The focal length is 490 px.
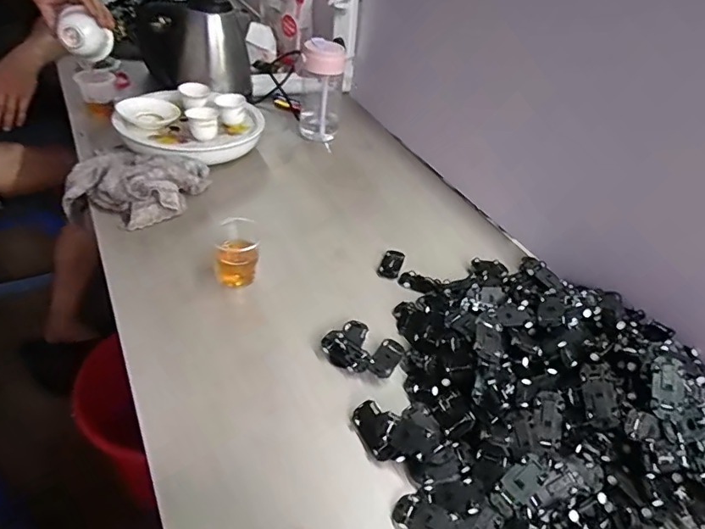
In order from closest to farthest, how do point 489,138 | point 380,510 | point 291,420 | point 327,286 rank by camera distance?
point 380,510
point 291,420
point 327,286
point 489,138

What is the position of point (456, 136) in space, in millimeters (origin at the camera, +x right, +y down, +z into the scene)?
(249, -307, 1169)

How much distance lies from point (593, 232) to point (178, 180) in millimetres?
889

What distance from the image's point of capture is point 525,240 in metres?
1.18

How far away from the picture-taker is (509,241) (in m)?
0.82

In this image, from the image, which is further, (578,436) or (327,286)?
(327,286)

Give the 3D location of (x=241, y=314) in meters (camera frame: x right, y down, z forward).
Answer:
(-0.139, 0.063, 0.640)

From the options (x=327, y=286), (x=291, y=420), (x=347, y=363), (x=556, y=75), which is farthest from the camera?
(x=556, y=75)

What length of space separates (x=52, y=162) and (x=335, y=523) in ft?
3.40

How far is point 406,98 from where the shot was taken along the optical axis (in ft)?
3.86

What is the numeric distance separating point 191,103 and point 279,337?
1.607 ft

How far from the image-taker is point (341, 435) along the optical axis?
0.51 metres

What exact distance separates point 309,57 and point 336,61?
0.170 ft

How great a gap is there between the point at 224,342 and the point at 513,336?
0.34 m

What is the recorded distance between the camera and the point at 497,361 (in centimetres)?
52.0

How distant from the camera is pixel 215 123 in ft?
2.82

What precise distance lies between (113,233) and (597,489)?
68.4 centimetres

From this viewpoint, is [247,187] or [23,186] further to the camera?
[23,186]

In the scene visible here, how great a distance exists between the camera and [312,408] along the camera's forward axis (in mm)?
533

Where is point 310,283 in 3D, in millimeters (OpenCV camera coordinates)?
(-57, 27, 695)

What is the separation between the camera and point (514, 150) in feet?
3.68

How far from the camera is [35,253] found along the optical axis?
6.029 ft

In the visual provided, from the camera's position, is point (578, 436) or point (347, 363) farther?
point (347, 363)
